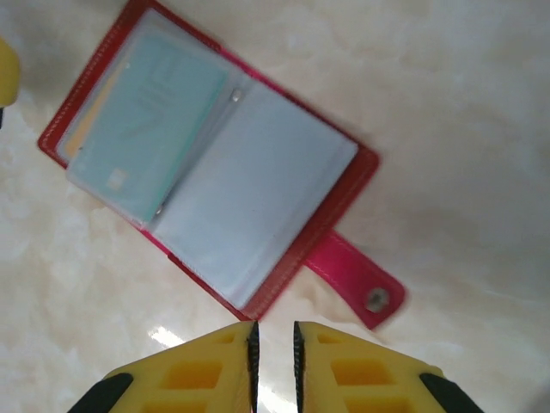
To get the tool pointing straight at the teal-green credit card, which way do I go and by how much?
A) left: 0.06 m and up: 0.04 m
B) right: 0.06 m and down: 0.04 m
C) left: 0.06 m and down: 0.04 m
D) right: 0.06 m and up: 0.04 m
A
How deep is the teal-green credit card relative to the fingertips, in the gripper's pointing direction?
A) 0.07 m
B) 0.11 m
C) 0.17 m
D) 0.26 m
B
